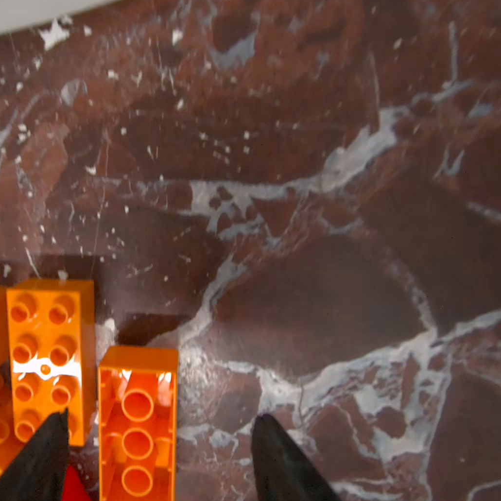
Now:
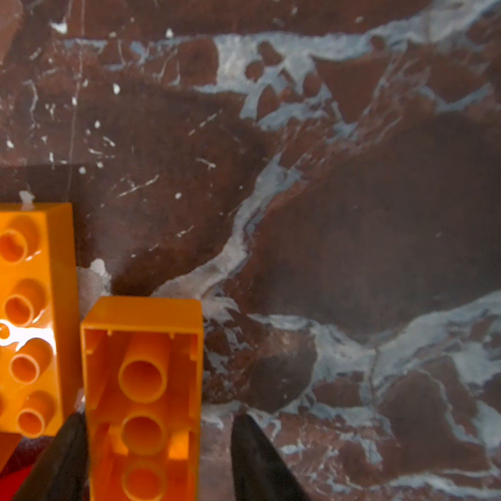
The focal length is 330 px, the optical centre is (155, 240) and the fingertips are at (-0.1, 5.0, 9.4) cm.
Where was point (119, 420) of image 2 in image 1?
[120, 433]
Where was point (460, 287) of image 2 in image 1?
[355, 346]
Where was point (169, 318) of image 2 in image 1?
[157, 362]
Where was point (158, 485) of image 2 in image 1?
[147, 481]
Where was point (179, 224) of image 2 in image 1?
[166, 297]
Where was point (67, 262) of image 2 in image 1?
[90, 321]
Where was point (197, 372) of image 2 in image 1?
[174, 401]
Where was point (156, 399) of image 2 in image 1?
[146, 419]
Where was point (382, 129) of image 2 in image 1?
[296, 242]
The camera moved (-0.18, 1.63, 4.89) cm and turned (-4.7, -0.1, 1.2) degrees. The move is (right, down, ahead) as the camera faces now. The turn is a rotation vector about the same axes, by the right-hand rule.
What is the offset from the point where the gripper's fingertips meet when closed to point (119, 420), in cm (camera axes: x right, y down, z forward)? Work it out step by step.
Same point in image 1: (120, 433)
Lens distortion: small, but non-square pixels can throw off triangulation
Depth by eye ≈ 9.1 cm
Right of the camera ≈ -1.0 cm
Down from the camera ≈ 4.6 cm
From the fingertips = (right, down, depth) − fingertips = (-1.0, 4.6, 9.1) − (-0.1, 5.0, 9.4) = (-0.9, -0.4, -0.3) cm
Is that point where the fingertips would close? yes
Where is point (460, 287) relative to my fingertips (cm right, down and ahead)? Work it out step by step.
Same point in image 1: (355, 346)
Lens distortion: small
Without the rotation = (355, 346) rotated by (4.7, 0.1, -1.2) degrees = (353, 313)
Parallax in x = 353 − 460 = -107 px
Pixels from centre = 353 − 155 = 198 px
Depth = (focal length × move right − pixels from centre × move ahead) ÷ parallax = (330 × (-0.18) − 198 × 4.89) ÷ (-107) = (-59.4 − 968.22) ÷ (-107) = -1027.62 ÷ (-107) = 9.6 cm
Right of the camera = (x − centre x) × depth ÷ focal length = (460 − 155) × 9.6 ÷ 330 = 8.9 cm
Down from the camera = (y − centre y) × depth ÷ focal length = (287 − 240) × 9.6 ÷ 330 = 1.4 cm
From the fingertips = (right, down, depth) − fingertips = (8.9, 1.4, 9.6) − (-0.1, 5.0, 9.4) = (9.0, -3.6, 0.2) cm
Is that point where the fingertips would close? no
